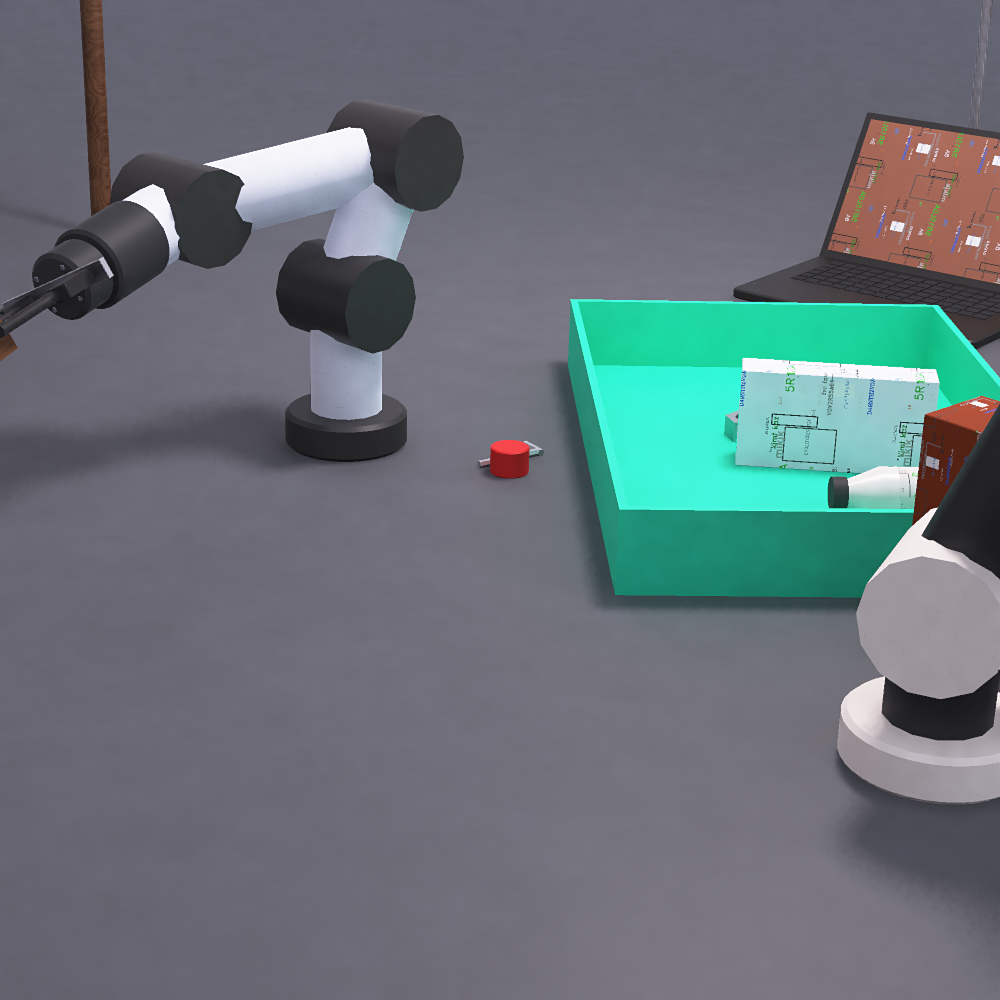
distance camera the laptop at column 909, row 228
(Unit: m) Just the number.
2.51
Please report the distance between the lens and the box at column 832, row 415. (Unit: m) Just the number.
1.84
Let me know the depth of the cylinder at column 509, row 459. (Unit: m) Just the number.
1.82
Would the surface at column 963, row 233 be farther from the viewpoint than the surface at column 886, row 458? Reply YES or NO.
YES
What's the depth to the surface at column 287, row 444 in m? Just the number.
1.90
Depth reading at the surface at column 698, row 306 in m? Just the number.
2.12
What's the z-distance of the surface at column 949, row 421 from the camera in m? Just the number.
1.43
